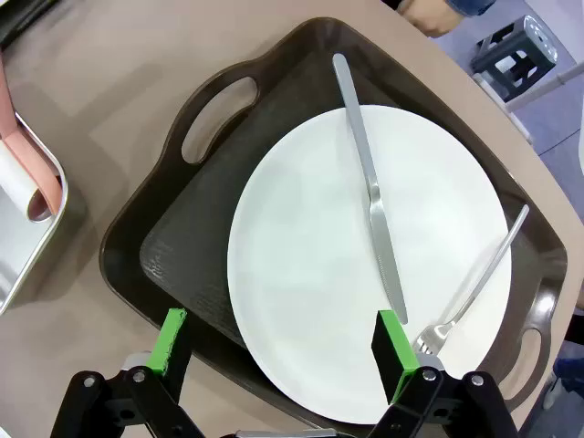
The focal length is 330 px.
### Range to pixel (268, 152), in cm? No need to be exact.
Around 23 cm

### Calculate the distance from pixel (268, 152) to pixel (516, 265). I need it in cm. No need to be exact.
Around 28 cm

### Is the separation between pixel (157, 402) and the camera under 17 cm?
Yep

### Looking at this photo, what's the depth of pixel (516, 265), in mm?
Around 298 mm

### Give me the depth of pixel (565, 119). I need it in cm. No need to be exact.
Around 154 cm

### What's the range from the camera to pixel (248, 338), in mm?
Around 214 mm

